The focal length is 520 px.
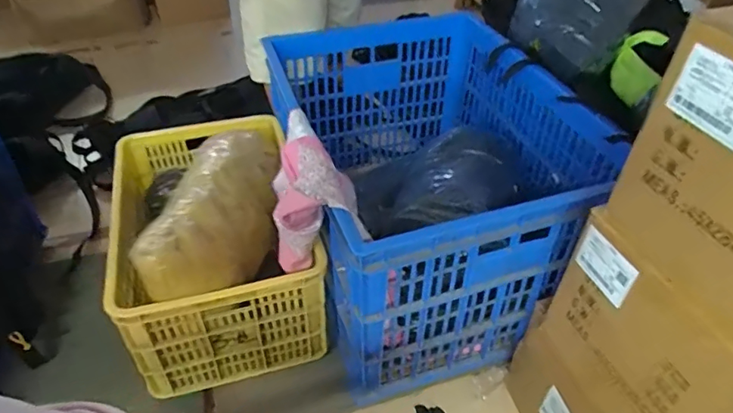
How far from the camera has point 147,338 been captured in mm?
999

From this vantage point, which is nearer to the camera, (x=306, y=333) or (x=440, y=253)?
(x=440, y=253)

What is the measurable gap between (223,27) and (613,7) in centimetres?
197.6

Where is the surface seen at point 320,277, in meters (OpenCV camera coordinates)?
(-0.093, 0.142, 1.044)

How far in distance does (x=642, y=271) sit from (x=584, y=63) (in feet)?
2.373

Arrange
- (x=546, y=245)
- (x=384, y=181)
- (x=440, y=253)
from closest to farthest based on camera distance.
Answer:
(x=440, y=253) < (x=546, y=245) < (x=384, y=181)

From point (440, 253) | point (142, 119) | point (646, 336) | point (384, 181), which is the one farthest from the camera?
point (142, 119)

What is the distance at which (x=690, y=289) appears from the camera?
65.6 centimetres

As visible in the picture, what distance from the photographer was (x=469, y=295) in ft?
3.351

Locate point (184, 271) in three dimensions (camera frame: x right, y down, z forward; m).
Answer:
(-0.346, 0.125, 0.988)

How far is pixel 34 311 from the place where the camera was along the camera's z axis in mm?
1297

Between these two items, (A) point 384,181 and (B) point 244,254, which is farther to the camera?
(A) point 384,181

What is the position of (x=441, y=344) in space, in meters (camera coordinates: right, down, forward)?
(0.162, 0.299, 1.132)

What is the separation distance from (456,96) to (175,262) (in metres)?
1.093

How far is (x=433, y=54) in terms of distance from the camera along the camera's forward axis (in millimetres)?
1592

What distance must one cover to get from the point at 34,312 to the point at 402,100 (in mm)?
1188

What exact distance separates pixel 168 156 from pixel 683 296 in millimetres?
1227

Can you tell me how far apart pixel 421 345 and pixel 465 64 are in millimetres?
935

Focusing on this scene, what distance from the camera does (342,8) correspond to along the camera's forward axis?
5.290 feet

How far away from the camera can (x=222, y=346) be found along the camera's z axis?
109.3 cm

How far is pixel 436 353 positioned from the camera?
1150 millimetres

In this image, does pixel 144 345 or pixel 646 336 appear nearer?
pixel 646 336

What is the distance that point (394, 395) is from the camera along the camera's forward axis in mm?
1192
